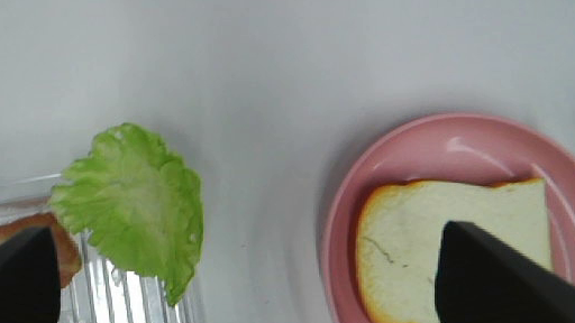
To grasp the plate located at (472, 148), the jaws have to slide right.
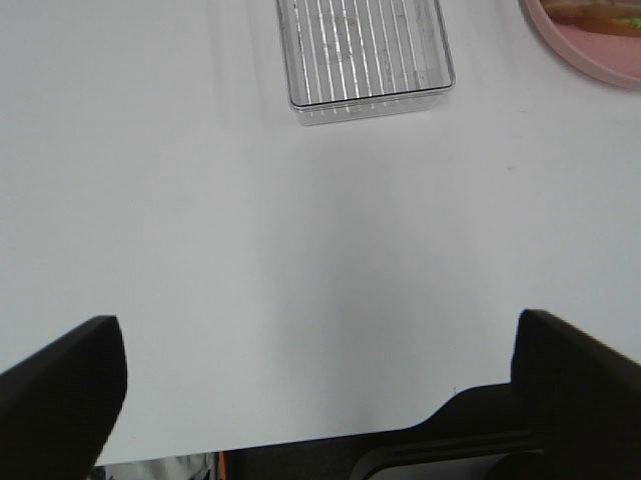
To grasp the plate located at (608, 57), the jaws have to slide right.
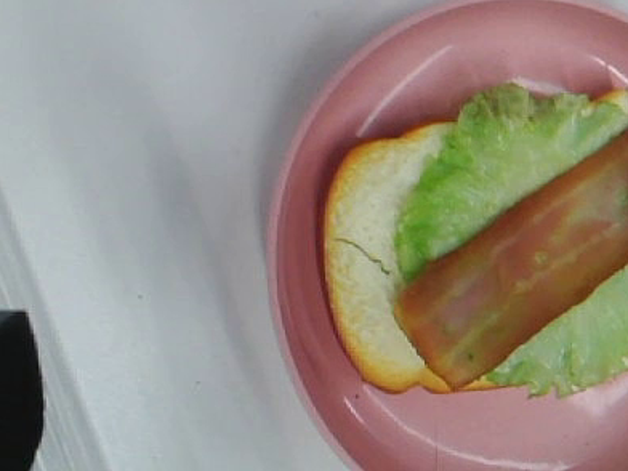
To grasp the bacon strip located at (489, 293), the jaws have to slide right.
